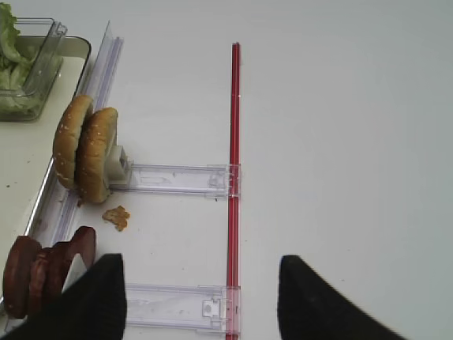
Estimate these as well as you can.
Looking down the gripper's axis, the fingertips are behind the patties @ column 46, row 270 by 146 millimeters.
Relative to the end effector, the patties @ column 46, row 270 falls on the left.
